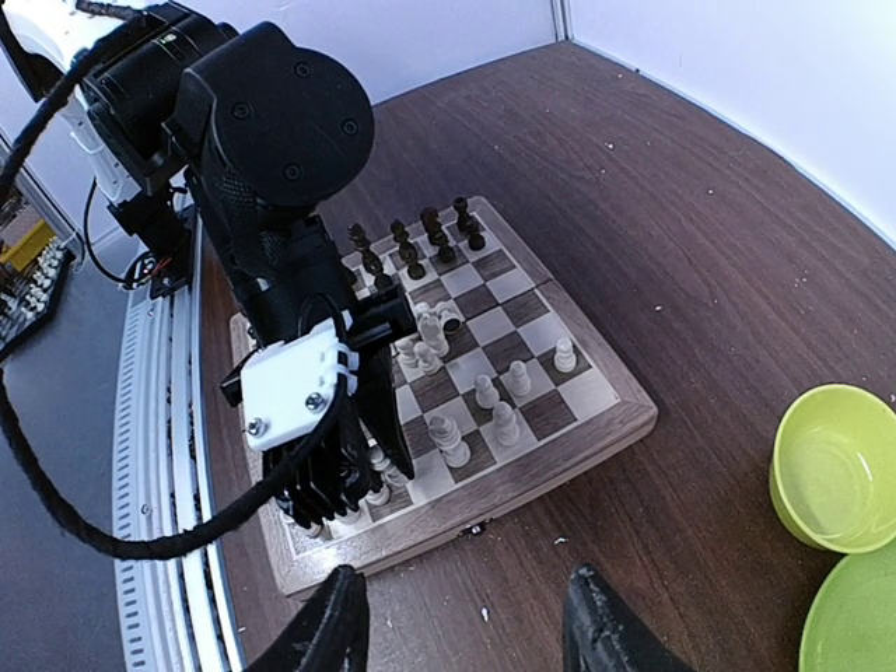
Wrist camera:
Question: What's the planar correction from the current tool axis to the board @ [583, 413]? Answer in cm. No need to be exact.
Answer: Move the gripper 8 cm right and 9 cm down.

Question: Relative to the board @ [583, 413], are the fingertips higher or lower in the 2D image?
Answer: In the 2D image, the fingertips appear lower than the board @ [583, 413].

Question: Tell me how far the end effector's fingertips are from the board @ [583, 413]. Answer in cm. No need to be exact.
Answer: It's 23 cm.

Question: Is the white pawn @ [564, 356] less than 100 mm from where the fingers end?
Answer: no

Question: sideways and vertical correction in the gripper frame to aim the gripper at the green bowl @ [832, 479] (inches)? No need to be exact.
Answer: You'd move 10 in right and 4 in down.

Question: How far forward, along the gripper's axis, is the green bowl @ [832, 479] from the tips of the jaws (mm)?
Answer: 122 mm in the pointing direction.

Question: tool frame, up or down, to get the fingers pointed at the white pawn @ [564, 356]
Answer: You'd move down.

